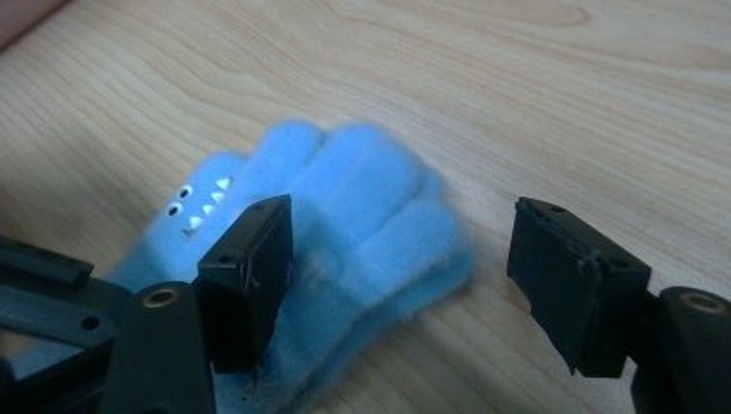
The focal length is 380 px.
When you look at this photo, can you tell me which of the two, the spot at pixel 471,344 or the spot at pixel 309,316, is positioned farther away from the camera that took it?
the spot at pixel 471,344
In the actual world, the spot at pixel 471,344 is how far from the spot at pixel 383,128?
79 mm
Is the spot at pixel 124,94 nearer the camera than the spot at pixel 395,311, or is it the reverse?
the spot at pixel 395,311
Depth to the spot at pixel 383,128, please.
138 mm
